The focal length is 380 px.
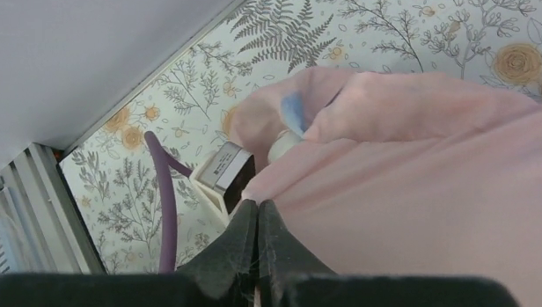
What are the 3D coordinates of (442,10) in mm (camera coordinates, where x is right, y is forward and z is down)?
(166, 375, -138)

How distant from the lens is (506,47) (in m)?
0.35

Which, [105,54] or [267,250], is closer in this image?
[267,250]

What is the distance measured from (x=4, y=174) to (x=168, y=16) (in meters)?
0.31

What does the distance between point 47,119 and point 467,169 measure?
485 millimetres

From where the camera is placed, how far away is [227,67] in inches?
17.16

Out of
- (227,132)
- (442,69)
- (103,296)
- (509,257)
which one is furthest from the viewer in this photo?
(227,132)

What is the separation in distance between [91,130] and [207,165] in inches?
11.08

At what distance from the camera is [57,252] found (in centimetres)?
44.1

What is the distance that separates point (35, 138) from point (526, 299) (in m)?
0.55

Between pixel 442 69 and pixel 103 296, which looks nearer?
pixel 103 296

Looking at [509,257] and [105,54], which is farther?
[105,54]

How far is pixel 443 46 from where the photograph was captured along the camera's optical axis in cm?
36.7

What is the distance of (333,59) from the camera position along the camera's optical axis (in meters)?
0.40

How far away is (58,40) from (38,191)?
198 millimetres

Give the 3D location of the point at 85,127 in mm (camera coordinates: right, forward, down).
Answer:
(-264, 532, -37)

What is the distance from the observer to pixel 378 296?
0.03 meters

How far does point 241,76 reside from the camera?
0.43 meters

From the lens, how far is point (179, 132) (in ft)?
1.43

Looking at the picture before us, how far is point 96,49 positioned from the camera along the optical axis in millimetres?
445

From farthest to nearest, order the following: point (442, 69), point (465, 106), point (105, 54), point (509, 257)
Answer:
point (105, 54) > point (442, 69) > point (465, 106) > point (509, 257)

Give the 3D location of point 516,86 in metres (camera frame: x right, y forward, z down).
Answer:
(0.216, 0.340, -0.059)

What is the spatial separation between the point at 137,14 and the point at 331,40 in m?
0.23
